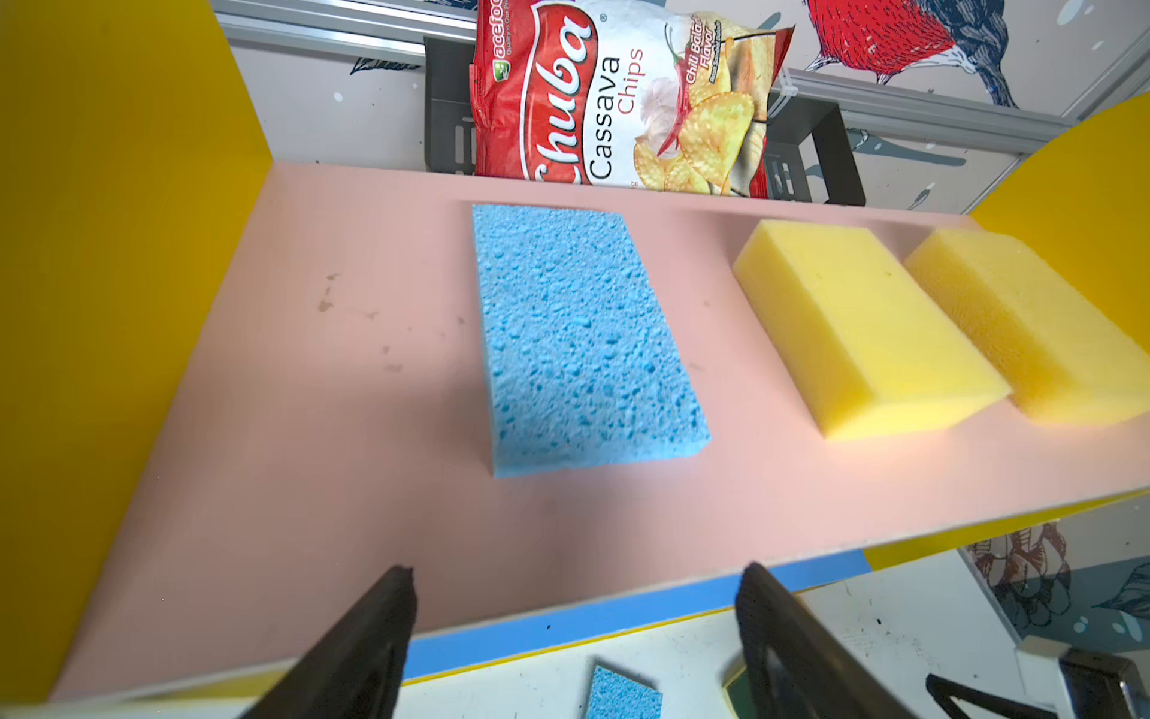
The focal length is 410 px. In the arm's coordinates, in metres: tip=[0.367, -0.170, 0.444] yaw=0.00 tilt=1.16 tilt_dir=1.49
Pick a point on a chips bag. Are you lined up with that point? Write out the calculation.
Chips bag: at (620, 91)
Where the gripper would land, going straight down: (551, 606)
Error right in the picture ≈ 0.045 m
Error up in the picture ≈ 0.331 m
Picture right, in the arm's axes = (cos(yaw), sin(yaw)) = (cos(0.00), sin(0.00)) = (1.000, 0.000)
Picture up, in the arm's axes = (-sin(yaw), cos(yaw)) = (0.000, 1.000)
Move = error right · picture right + error up · picture up = 0.045 · (1.000, 0.000) + 0.331 · (0.000, 1.000) = (0.045, 0.331) m
Goal = tip + move = (0.367, -0.170) + (0.045, 0.331) = (0.412, 0.161) m
Distance to move = √(0.045² + 0.331²) = 0.334 m
Lined up (within 0.02 m)? 0.334 ≥ 0.02, so no
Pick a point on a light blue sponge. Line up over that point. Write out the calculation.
Light blue sponge: at (589, 383)
Where the gripper would land, going straight down: (551, 606)
Error right in the picture ≈ 0.010 m
Error up in the picture ≈ 0.062 m
Picture right, in the arm's axes = (cos(yaw), sin(yaw)) = (cos(0.00), sin(0.00)) = (1.000, 0.000)
Picture up, in the arm's axes = (-sin(yaw), cos(yaw)) = (0.000, 1.000)
Move = error right · picture right + error up · picture up = 0.010 · (1.000, 0.000) + 0.062 · (0.000, 1.000) = (0.010, 0.062) m
Goal = tip + move = (0.367, -0.170) + (0.010, 0.062) = (0.377, -0.108) m
Distance to move = √(0.010² + 0.062²) = 0.063 m
Lined up to begin with (within 0.02 m)? 0.063 ≥ 0.02, so no
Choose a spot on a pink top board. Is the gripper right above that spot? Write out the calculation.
Pink top board: at (317, 473)
Where the gripper would land, going straight down: (551, 606)
Error right in the picture ≈ -0.072 m
Error up in the picture ≈ 0.031 m
Picture right, in the arm's axes = (cos(yaw), sin(yaw)) = (cos(0.00), sin(0.00)) = (1.000, 0.000)
Picture up, in the arm's axes = (-sin(yaw), cos(yaw)) = (0.000, 1.000)
Move = error right · picture right + error up · picture up = -0.072 · (1.000, 0.000) + 0.031 · (0.000, 1.000) = (-0.072, 0.031) m
Goal = tip + move = (0.367, -0.170) + (-0.072, 0.031) = (0.295, -0.139) m
Distance to move = √((-0.072)² + 0.031²) = 0.078 m
Lined up (within 0.02 m)? 0.078 ≥ 0.02, so no
